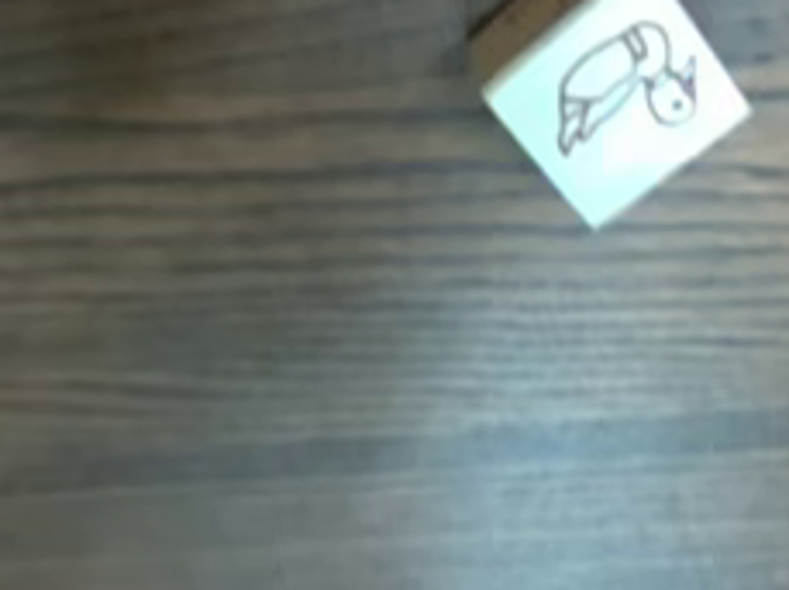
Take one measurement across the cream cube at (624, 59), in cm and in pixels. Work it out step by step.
Actual span ≈ 3.0 cm
Edges: (522, 141), (683, 12)
Span in the image = sqrt((683 - 522)^2 + (141 - 12)^2) = 206 px
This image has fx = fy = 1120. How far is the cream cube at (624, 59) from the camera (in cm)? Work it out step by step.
Distance = focal length * actual span / span in the image = 1120 * 3.0 / 206 = 16.3 cm
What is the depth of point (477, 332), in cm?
22.3
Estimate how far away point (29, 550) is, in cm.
24.6
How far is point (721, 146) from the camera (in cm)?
20.4
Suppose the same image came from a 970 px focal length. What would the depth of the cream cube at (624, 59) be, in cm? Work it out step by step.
Distance = focal length * actual span / span in the image = 970 * 3.0 / 206 = 14.1 cm
